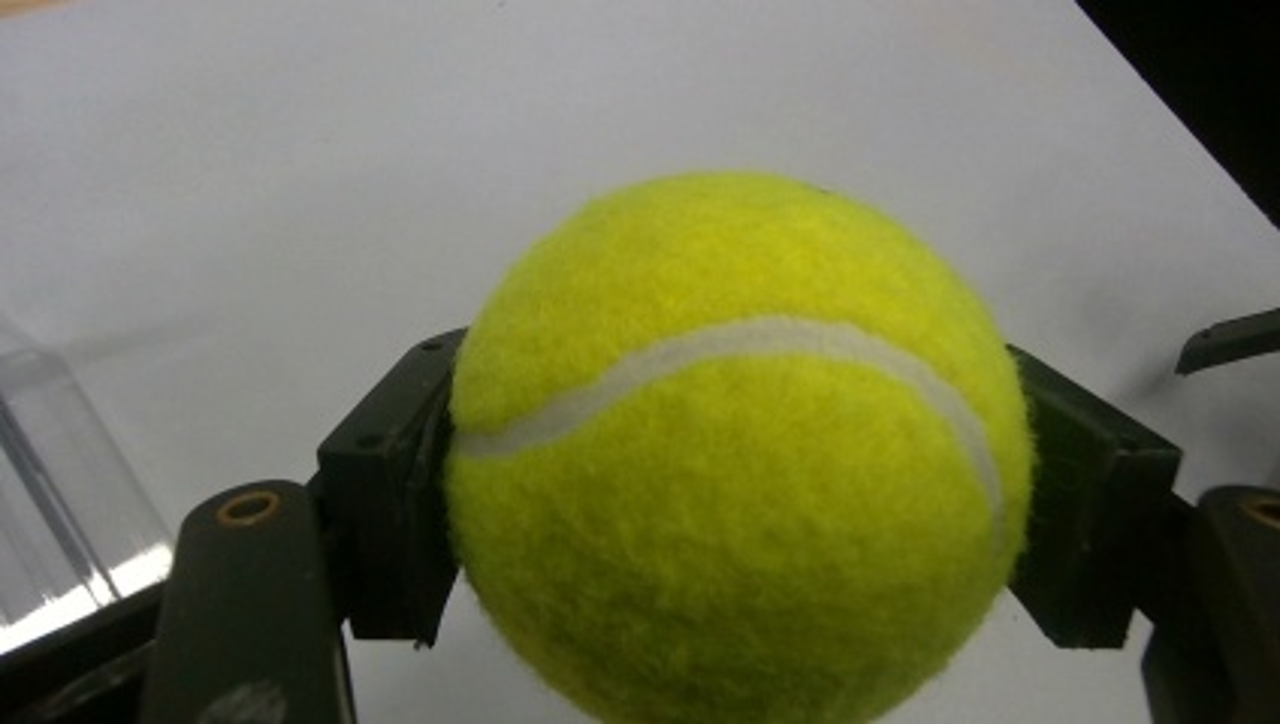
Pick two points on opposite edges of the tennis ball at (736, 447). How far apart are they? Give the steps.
Physical size ≈ 6.3 cm
Endpoints: (451, 447), (1030, 447)
Size in the image = 1030 − 451 = 579 px
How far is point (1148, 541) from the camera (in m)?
0.074
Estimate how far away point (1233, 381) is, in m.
0.357
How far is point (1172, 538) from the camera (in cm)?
7.3
